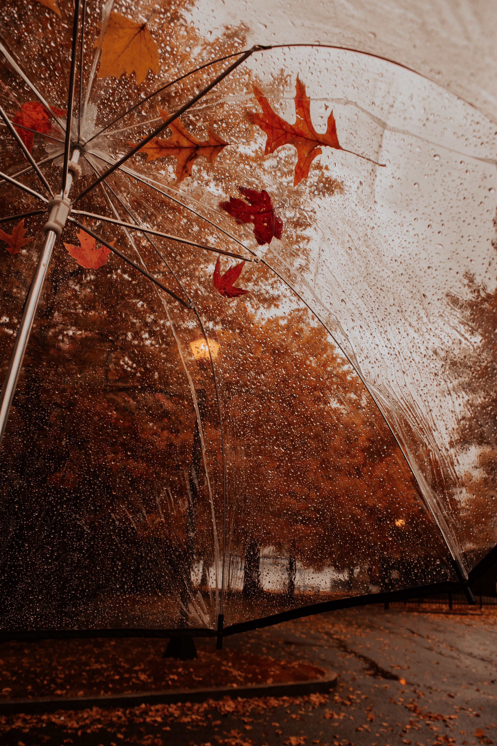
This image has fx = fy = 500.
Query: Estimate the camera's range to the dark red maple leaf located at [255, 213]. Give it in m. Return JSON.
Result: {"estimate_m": 0.471}
